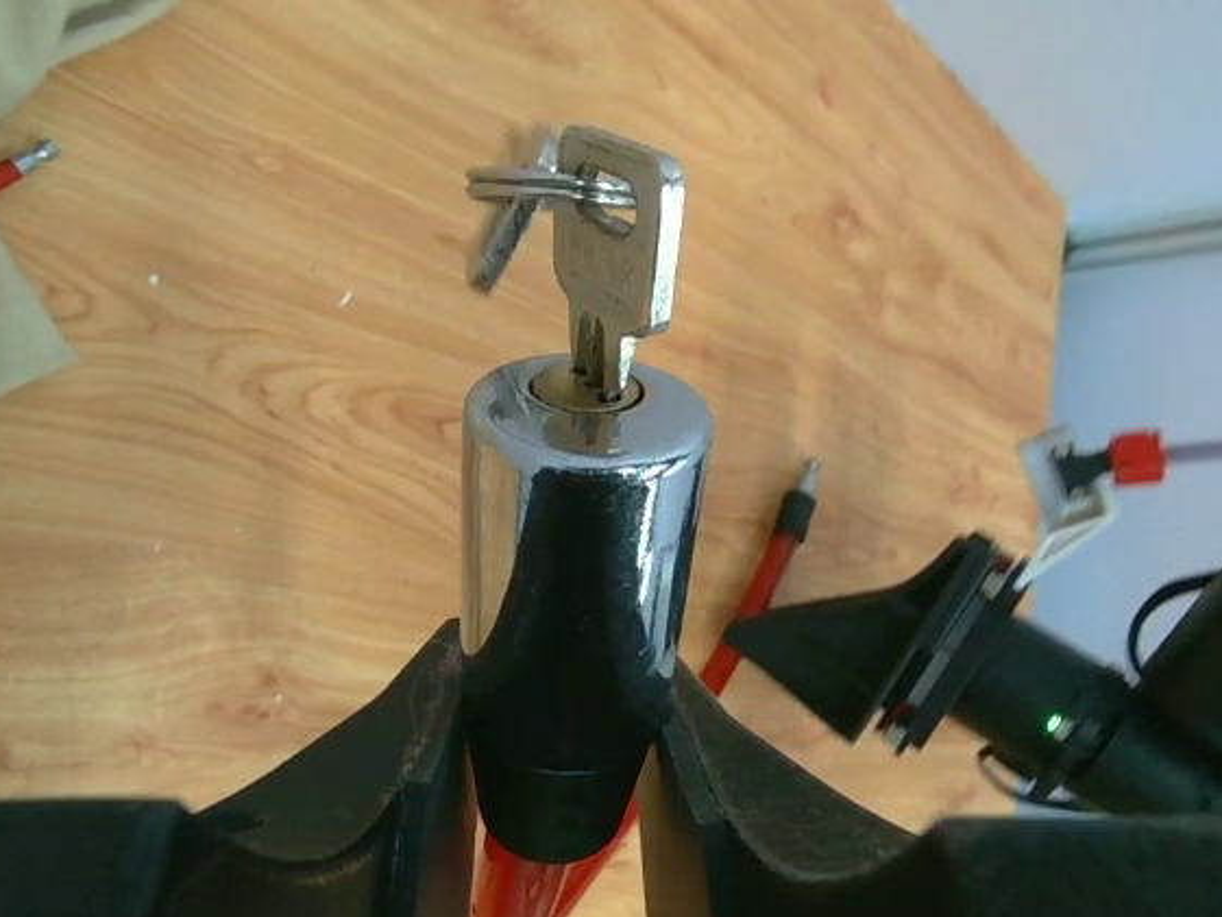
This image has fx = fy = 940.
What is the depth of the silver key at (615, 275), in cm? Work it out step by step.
True size ≈ 2.6 cm
Opposite edges: (608, 402), (623, 141)
Size in the image = √((623 - 608)² + (402 - 141)²) = 261 px
Depth = focal length · true size / size in the image = 940 · 2.6 / 261 = 9.4 cm
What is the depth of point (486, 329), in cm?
36.3
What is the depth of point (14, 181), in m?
0.241
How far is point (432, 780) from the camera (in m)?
0.086
